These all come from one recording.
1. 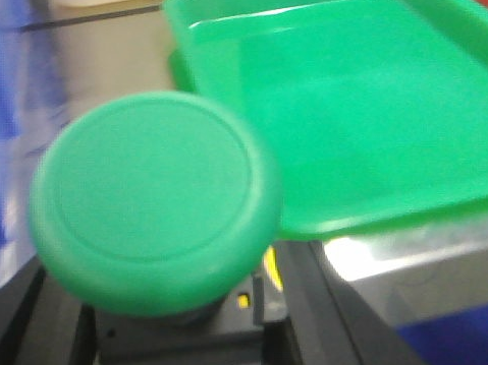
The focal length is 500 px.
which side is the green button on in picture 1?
Left.
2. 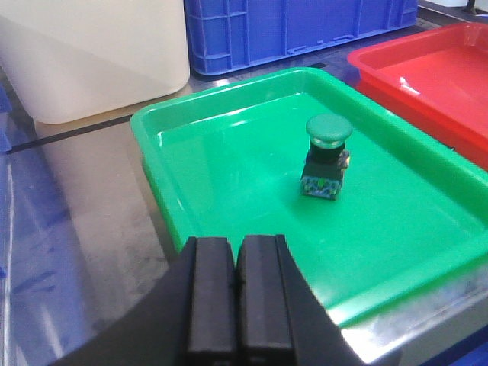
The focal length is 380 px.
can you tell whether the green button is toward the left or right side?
Right.
